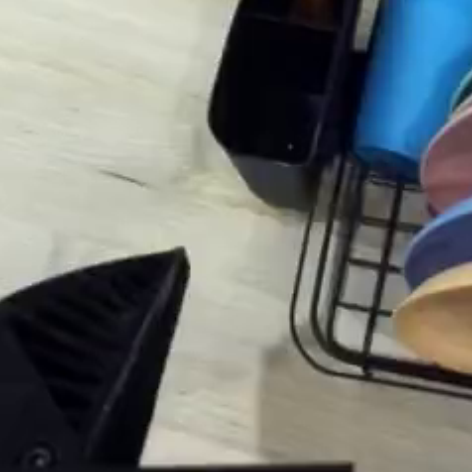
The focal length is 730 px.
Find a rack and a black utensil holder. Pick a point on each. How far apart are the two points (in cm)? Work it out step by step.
Rack: pixel (365, 217), depth ≈ 45.3 cm
Black utensil holder: pixel (286, 96), depth ≈ 45.3 cm
Difference across the image ≈ 9.0 cm
Depth difference = 45.3 - 45.3 = 0.0 cm
Distance = √(difference across the image² + depth difference²) = √(9.0² + 0.0²) = 9.0 cm
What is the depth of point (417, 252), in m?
0.357
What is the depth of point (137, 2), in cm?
49.3
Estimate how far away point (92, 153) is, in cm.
46.4
